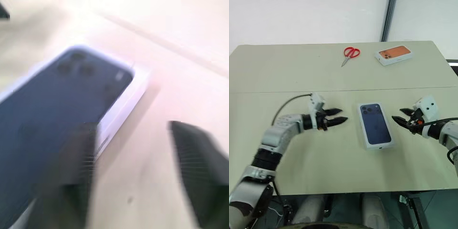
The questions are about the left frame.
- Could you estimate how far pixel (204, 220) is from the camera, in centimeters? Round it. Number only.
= 7
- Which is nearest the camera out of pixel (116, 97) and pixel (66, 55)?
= pixel (116, 97)
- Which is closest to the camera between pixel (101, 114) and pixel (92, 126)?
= pixel (92, 126)
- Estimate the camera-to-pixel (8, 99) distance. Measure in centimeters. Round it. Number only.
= 13
